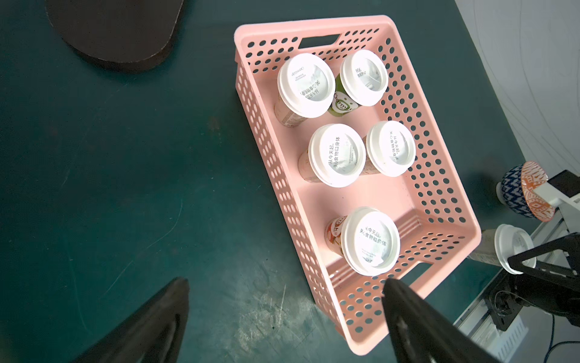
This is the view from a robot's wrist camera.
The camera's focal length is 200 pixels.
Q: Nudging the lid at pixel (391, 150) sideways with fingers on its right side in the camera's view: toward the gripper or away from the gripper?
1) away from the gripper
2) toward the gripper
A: 2
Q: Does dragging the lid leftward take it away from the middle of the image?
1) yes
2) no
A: 2
